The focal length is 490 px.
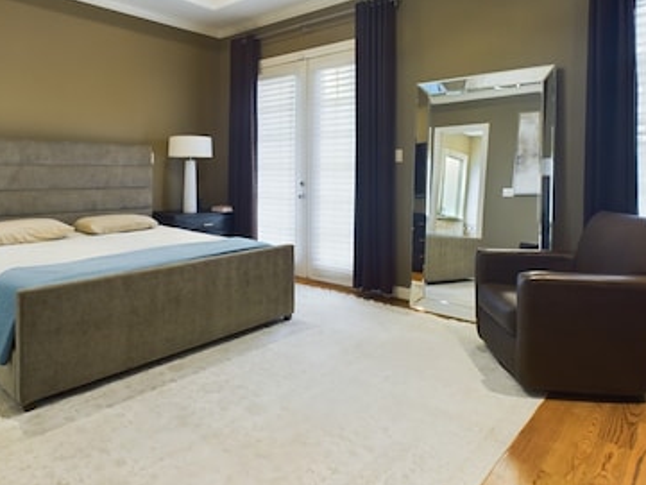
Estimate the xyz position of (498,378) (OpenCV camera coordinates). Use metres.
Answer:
(0.95, 0.73, 3.03)

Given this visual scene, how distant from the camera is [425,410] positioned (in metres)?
2.61

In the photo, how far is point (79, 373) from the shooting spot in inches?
99.0

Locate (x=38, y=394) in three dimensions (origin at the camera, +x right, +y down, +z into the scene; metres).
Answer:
(-1.41, 0.73, 2.35)

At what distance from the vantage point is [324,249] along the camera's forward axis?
518 cm

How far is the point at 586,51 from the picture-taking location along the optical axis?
11.5 ft

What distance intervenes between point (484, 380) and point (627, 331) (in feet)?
2.45

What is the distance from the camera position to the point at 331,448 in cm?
224

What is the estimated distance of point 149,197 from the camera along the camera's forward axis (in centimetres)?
489

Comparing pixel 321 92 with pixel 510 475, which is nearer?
pixel 510 475

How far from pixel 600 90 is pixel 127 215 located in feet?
12.9

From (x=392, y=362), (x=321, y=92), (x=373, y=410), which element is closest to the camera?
(x=373, y=410)

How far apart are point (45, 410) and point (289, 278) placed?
186cm

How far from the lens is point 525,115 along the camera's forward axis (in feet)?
12.5

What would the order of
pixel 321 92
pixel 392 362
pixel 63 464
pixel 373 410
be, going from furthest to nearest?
pixel 321 92 > pixel 392 362 > pixel 373 410 > pixel 63 464

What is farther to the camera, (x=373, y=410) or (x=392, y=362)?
(x=392, y=362)

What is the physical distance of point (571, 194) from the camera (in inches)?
146

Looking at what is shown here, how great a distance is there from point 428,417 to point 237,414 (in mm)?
911

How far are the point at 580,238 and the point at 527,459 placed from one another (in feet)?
5.47

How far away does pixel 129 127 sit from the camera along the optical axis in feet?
15.8

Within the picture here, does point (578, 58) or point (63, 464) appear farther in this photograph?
point (578, 58)

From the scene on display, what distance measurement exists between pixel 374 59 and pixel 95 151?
2784mm

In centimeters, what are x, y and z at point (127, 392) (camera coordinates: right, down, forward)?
(-104, 77, 259)
